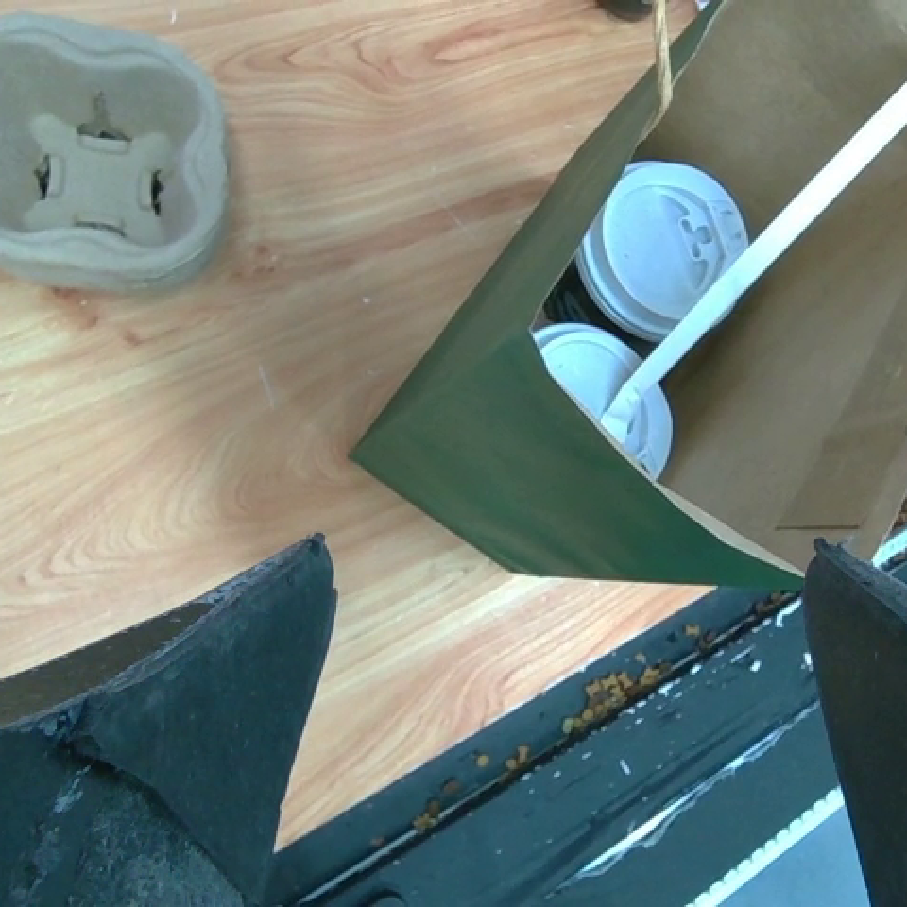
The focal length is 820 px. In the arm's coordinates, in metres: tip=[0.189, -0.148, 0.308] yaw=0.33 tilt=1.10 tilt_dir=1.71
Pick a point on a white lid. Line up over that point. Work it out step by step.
White lid: pixel (664, 240)
Where the gripper would land: (361, 584)
Offset right in the image: about 0.117 m
Offset up in the image: about 0.164 m
Image right, in the arm's axes = (cos(yaw), sin(yaw)) = (cos(0.33), sin(0.33)) = (0.946, 0.324)
Image up, in the arm's axes = (-sin(yaw), cos(yaw)) = (-0.324, 0.946)
Move = offset right * image right + offset up * image up = 0.117 * (0.946, 0.324) + 0.164 * (-0.324, 0.946) = (0.058, 0.193) m
Goal = tip + move = (0.189, -0.148) + (0.058, 0.193) = (0.247, 0.045) m
Length of the move = sqrt(0.058^2 + 0.193^2) = 0.202 m
Lined up before moving (within 0.02 m)? 0.202 >= 0.02, so no
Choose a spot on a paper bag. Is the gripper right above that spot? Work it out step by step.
Paper bag: pixel (804, 392)
Where the gripper would land: (361, 584)
Offset right in the image: about 0.131 m
Offset up in the image: about 0.069 m
Image right, in the arm's axes = (cos(yaw), sin(yaw)) = (cos(0.33), sin(0.33)) = (0.946, 0.324)
Image up, in the arm's axes = (-sin(yaw), cos(yaw)) = (-0.324, 0.946)
Move = offset right * image right + offset up * image up = 0.131 * (0.946, 0.324) + 0.069 * (-0.324, 0.946) = (0.102, 0.108) m
Goal = tip + move = (0.189, -0.148) + (0.102, 0.108) = (0.291, -0.040) m
Length of the move = sqrt(0.102^2 + 0.108^2) = 0.149 m
Lined up (within 0.02 m)? 0.149 >= 0.02, so no
